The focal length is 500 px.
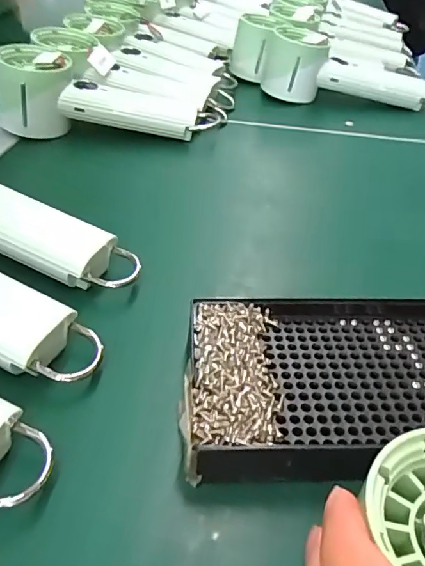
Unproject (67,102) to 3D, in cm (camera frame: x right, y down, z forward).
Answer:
(-12.6, -15.7, 43.4)

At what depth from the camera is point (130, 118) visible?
17.50 inches

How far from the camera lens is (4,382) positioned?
235mm

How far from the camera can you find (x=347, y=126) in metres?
0.509

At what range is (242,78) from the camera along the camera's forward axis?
595 mm

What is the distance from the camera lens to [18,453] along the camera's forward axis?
8.39 inches

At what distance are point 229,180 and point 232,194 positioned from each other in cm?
2.1

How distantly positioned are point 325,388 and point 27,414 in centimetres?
13.9

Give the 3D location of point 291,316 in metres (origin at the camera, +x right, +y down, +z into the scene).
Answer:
(0.043, 0.018, 0.269)

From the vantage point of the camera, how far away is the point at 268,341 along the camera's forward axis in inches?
9.98

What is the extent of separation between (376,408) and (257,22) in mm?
494

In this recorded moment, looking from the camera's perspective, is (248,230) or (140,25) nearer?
(248,230)

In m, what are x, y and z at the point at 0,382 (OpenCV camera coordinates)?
(-0.099, 0.047, 0.234)

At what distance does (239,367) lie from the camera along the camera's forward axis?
0.225 metres

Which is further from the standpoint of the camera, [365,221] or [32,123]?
[32,123]

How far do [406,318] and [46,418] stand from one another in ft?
0.633

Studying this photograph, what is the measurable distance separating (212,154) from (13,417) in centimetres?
31.4

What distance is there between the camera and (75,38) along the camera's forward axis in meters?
0.502

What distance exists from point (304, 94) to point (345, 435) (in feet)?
1.416

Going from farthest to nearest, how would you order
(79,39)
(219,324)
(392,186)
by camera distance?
(79,39) → (392,186) → (219,324)

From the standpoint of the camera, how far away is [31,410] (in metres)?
0.235

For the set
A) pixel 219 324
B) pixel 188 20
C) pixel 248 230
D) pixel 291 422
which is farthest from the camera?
pixel 188 20

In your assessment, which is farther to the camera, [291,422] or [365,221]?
[365,221]
